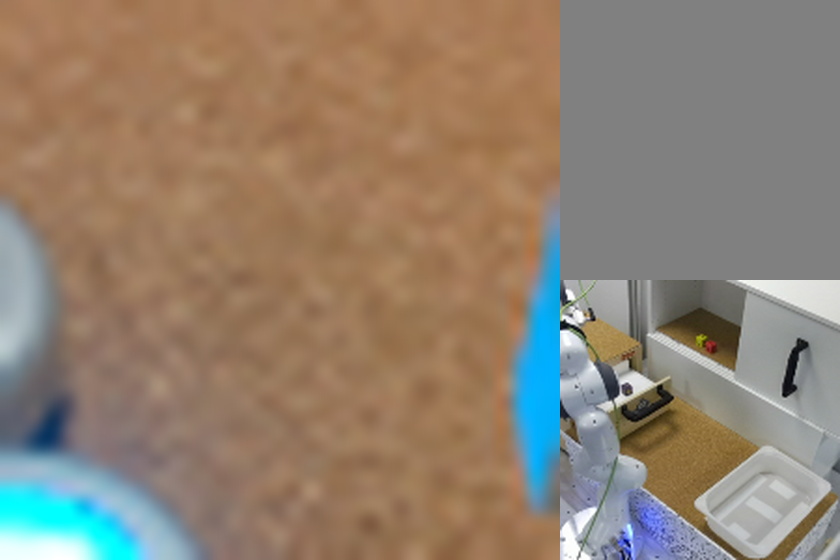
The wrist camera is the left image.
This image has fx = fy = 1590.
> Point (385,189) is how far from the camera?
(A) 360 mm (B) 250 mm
A
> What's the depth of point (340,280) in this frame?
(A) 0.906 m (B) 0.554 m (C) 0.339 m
C
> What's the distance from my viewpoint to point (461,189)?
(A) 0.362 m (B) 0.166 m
A
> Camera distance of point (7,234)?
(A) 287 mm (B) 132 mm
A
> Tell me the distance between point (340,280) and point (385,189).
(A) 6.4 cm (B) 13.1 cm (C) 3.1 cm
C
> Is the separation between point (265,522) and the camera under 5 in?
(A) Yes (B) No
B
